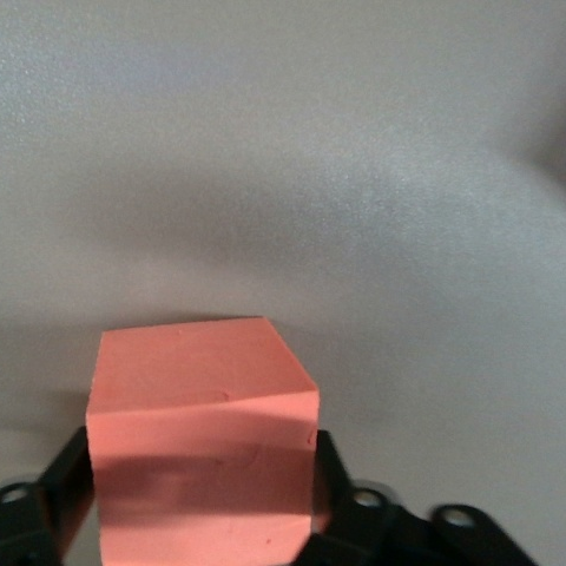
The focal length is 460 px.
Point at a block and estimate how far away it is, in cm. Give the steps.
Position in the image: (203, 407)
Edges: (89, 442), (315, 442)
Size in pixels = 315 - 89 = 226 px
True size ≈ 6.2 cm
Depth = focal length · true size / size in pixels = 460 · 6.2 / 226 = 12.6 cm
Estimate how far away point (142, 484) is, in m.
0.123
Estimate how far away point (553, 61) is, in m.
0.173
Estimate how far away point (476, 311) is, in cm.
20.0
